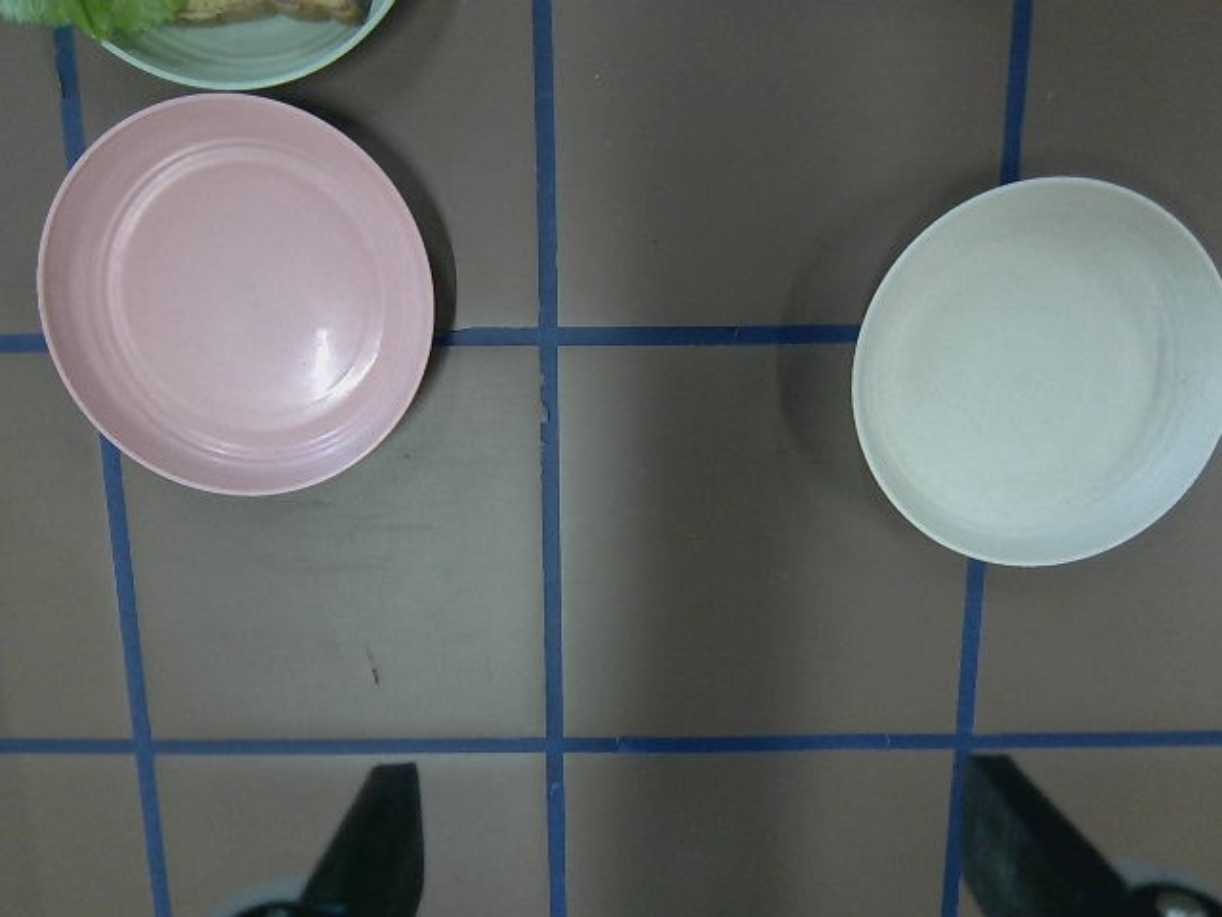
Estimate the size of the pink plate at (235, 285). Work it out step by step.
Physical span ≈ 20.2 cm
Edges: (89, 149), (381, 440)
Span in pixels = √((381 - 89)² + (440 - 149)²) = 412 px
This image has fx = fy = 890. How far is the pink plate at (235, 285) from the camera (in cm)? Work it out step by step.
Depth = focal length × physical span / span in pixels = 890 × 20.2 / 412 = 43.6 cm
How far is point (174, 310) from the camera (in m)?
0.473
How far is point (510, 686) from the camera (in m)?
0.517
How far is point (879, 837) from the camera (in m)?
0.537
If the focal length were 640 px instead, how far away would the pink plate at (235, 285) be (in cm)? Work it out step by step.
Depth = focal length × physical span / span in pixels = 640 × 20.2 / 412 = 31.4 cm
